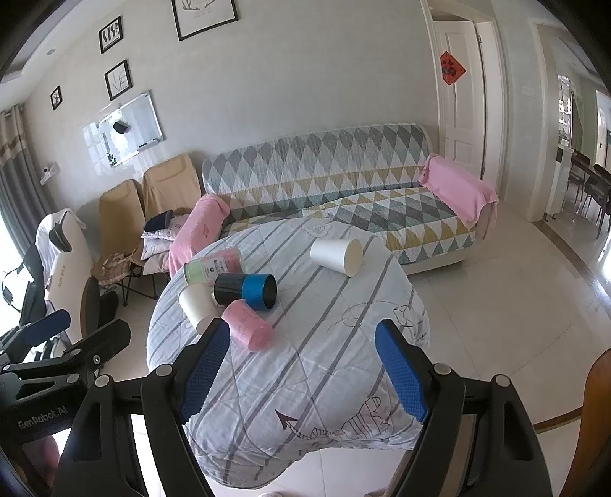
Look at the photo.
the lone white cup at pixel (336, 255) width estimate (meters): 0.059
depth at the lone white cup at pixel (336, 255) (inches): 16.7
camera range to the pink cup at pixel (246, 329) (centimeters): 33.4
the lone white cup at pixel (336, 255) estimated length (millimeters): 104
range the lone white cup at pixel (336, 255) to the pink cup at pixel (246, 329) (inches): 8.0
